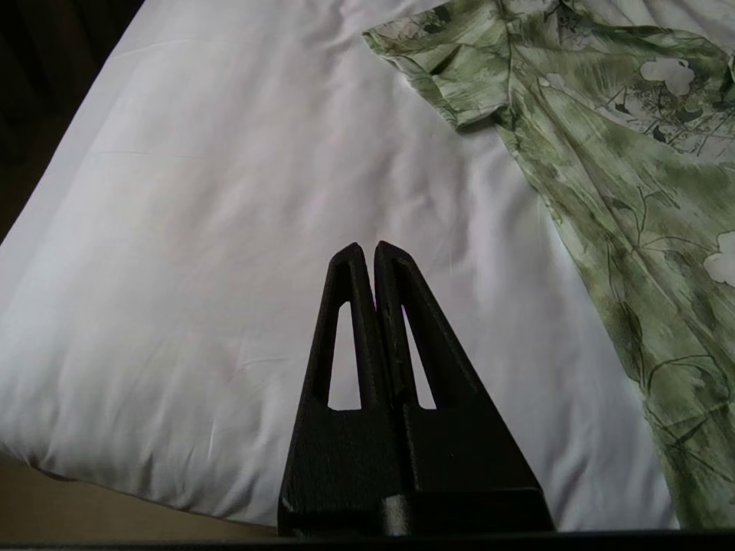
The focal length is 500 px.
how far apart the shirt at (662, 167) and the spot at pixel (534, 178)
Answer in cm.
Approx. 10.5 cm.
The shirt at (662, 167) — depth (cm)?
Approx. 41.9 cm.
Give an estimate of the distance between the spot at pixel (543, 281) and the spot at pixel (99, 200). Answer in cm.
Approx. 31.1 cm.
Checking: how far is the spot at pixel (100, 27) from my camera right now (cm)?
Approx. 123.2 cm.
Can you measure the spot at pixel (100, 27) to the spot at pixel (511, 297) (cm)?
Approx. 135.6 cm.
